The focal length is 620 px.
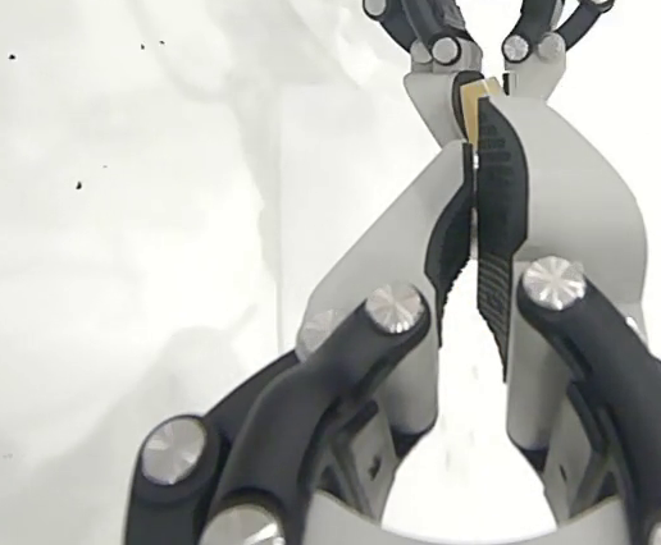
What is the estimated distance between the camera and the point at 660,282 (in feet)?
1.235

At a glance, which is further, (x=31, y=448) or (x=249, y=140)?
(x=249, y=140)

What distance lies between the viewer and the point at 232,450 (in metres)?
0.082

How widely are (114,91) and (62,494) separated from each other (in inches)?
6.71

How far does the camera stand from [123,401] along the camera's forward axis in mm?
276

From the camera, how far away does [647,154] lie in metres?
0.397

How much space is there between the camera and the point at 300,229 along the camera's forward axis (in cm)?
31.0

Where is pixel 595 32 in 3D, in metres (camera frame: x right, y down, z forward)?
(0.196, -0.174, 0.404)

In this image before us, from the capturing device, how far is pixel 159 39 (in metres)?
0.307

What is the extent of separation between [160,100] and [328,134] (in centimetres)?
8.5

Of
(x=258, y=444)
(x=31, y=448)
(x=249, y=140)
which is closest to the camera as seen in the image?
(x=258, y=444)

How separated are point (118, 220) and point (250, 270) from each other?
6.2 centimetres

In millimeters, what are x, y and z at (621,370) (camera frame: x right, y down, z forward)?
(36, 13, 74)

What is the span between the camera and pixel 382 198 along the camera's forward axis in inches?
12.86

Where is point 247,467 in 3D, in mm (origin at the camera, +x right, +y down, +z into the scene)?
(-9, 22, 77)

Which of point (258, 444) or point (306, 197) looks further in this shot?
point (306, 197)

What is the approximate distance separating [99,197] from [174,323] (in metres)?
0.065

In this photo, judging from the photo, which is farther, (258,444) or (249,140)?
(249,140)

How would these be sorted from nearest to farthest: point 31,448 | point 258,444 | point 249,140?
1. point 258,444
2. point 31,448
3. point 249,140

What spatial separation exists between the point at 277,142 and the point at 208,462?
25.1 centimetres

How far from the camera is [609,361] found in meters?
0.076

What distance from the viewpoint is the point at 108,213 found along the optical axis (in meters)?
0.287

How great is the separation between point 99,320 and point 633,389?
0.801ft
